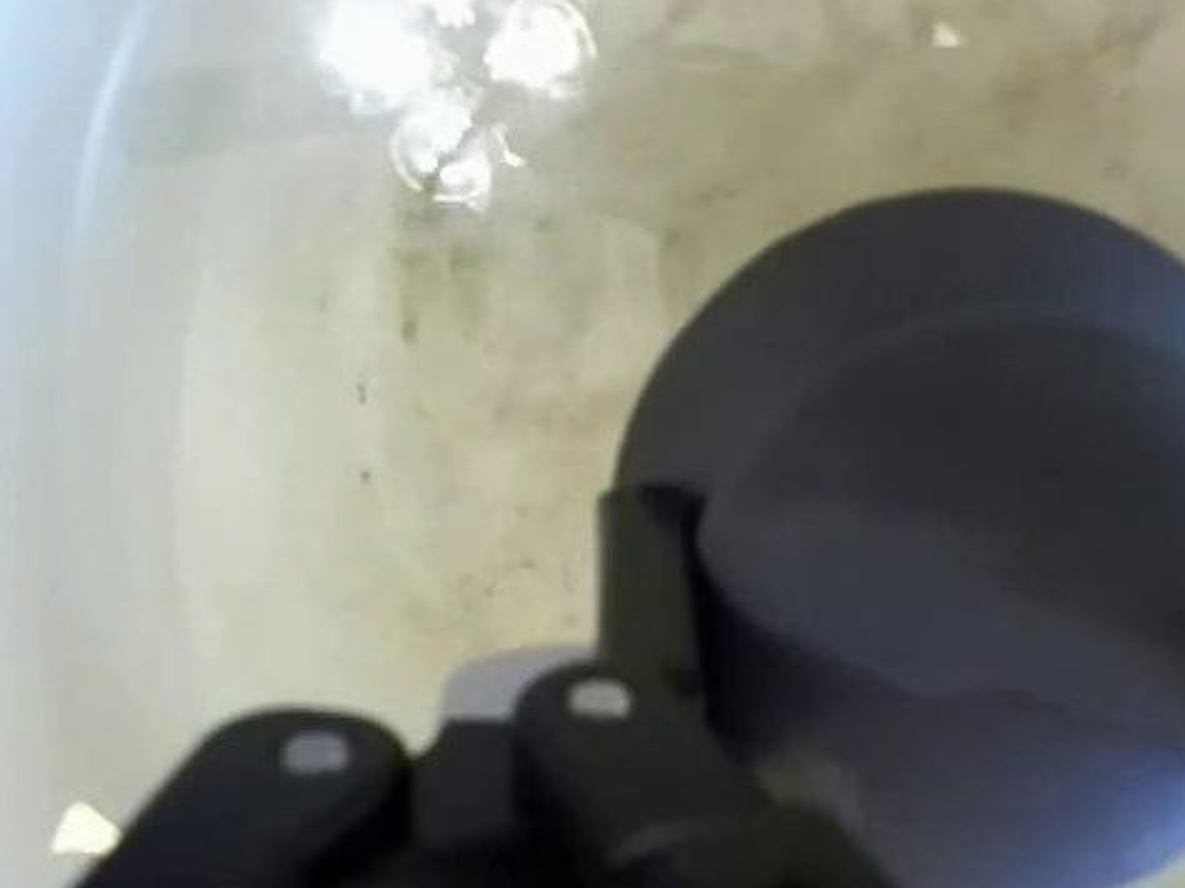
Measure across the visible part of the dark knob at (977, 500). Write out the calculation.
Physical size ~ 6.3 cm
Opposite edges: (852, 210), (1140, 876)
Size in pixels = sqrt((1140 - 852)**2 + (876 - 210)**2) = 726 px
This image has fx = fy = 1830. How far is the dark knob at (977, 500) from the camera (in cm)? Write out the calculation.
Distance = focal length * physical size / size in pixels = 1830 * 6.3 / 726 = 15.9 cm
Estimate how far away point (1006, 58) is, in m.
0.26
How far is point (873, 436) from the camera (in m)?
0.15
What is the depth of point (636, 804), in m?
0.11
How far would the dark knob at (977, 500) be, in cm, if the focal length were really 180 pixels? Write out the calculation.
Distance = focal length * physical size / size in pixels = 180 * 6.3 / 726 = 1.6 cm
